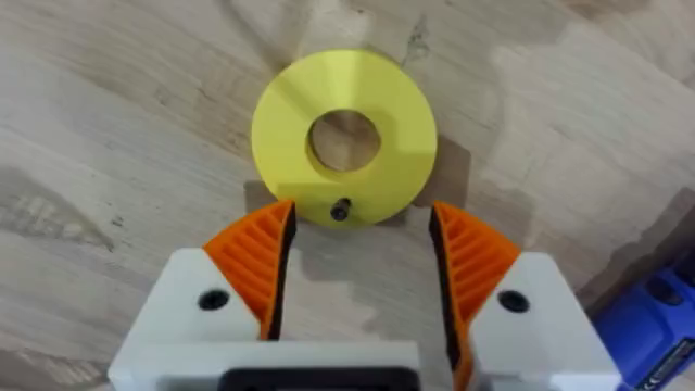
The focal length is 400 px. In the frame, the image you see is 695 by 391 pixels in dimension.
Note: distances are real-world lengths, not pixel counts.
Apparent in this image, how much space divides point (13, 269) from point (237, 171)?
0.529ft

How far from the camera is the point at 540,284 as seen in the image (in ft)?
0.341

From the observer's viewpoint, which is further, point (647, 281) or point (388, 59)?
point (647, 281)

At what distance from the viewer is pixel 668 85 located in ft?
0.632

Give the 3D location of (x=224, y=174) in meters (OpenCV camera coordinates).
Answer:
(-0.069, -0.008, 0.216)

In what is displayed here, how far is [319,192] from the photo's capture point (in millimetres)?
203

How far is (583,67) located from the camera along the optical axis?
0.622 feet

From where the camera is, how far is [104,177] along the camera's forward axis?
0.714 feet

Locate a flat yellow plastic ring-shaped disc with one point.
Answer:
(344, 135)

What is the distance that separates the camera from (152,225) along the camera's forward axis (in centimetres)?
23.0

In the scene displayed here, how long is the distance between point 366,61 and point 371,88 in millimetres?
12

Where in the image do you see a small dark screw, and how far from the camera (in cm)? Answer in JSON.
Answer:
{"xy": [339, 210], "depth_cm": 19.5}

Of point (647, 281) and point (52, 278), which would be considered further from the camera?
point (52, 278)

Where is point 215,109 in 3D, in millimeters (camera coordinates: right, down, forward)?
(-69, -41, 201)

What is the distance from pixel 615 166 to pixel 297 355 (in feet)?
0.635

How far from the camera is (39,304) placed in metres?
0.256

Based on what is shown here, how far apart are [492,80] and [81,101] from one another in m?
0.205

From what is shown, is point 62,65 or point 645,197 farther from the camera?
point 645,197

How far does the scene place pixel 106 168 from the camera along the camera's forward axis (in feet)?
0.707
